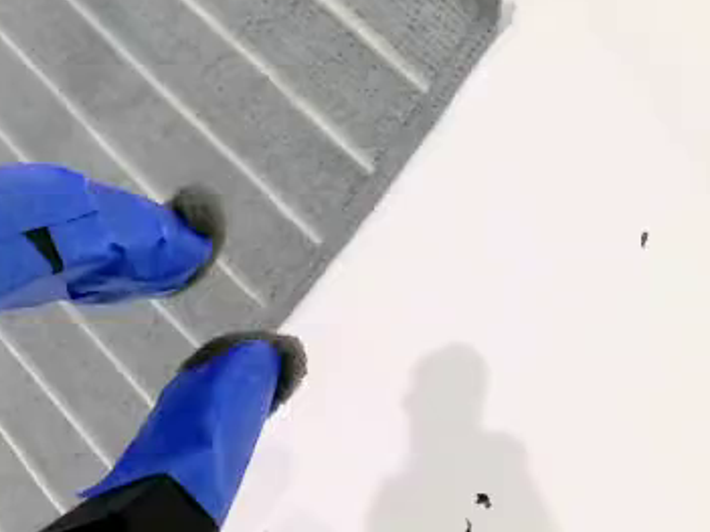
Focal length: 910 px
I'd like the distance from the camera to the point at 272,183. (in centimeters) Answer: Close to 25.8 cm.
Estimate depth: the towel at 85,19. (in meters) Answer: It's 0.290 m away.
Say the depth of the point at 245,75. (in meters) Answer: It's 0.261 m away.
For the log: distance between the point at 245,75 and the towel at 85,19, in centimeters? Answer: Somewhere around 6.6 cm.
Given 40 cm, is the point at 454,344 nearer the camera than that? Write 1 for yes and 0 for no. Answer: 1
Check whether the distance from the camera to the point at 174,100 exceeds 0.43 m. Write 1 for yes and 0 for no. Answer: 0
